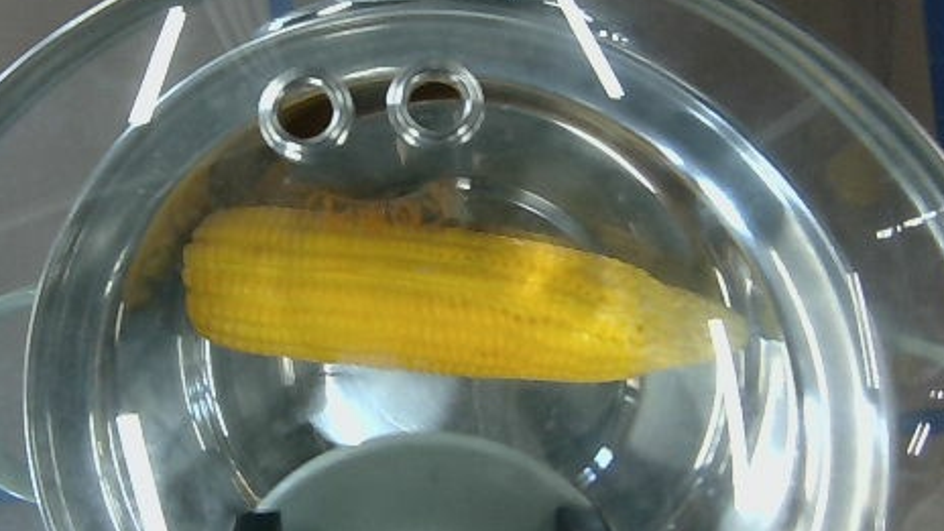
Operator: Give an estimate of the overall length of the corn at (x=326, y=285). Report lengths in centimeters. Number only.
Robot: 15.1
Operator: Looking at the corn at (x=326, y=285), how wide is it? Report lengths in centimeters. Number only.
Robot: 4.0
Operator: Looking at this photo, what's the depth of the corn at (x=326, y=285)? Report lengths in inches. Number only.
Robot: 10.4
